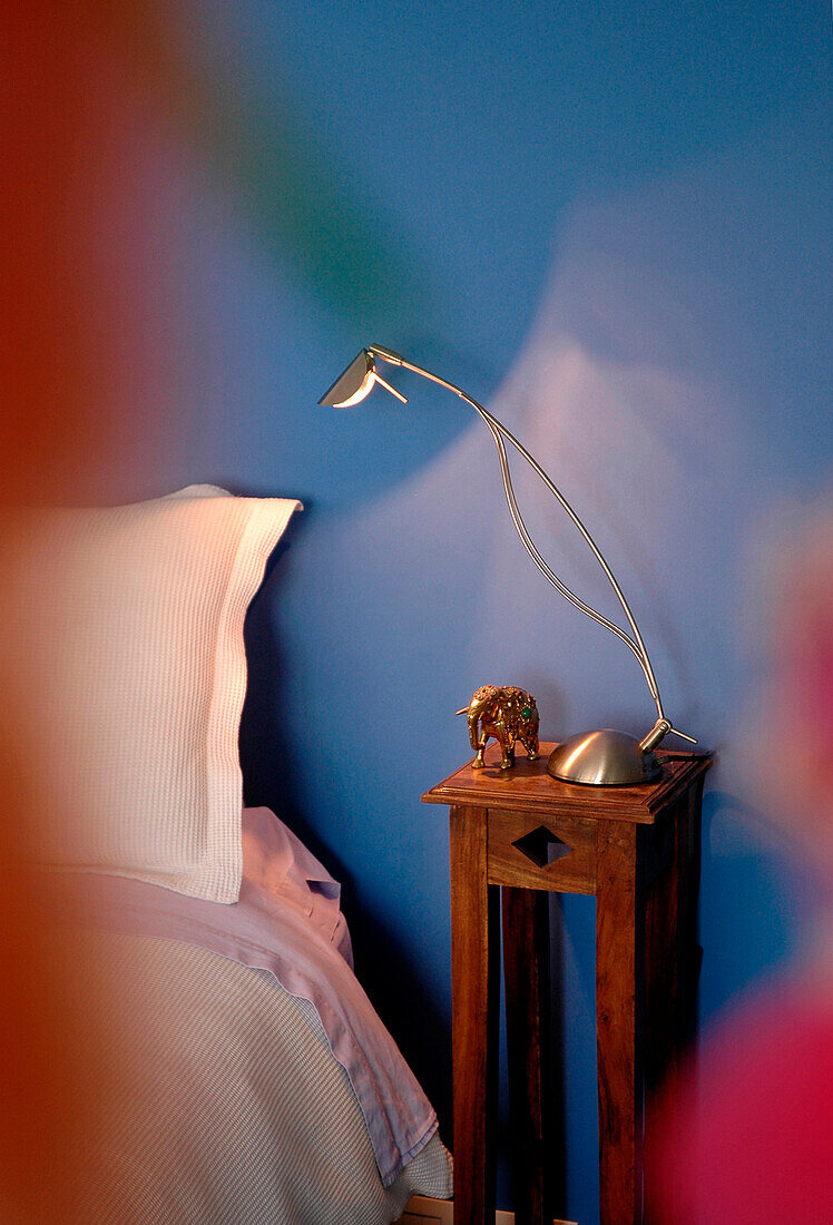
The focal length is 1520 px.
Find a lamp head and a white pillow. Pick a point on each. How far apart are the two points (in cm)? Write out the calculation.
Lamp head: at (356, 382), depth ~ 164.3 cm
White pillow: at (143, 680), depth ~ 170.0 cm
Offset in the image plane ~ 40.6 cm
Depth offset = 170.0 - 164.3 = 5.7 cm
Distance = sqrt(offset in the image plane**2 + depth offset**2) = sqrt(40.6**2 + 5.7**2) = 41.0 cm
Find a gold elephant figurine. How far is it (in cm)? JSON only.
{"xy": [502, 722], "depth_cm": 164.5}
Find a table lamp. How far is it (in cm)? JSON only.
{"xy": [587, 745], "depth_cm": 158.9}
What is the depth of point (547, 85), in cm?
171.2
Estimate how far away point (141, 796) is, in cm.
167.2
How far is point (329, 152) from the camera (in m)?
1.818
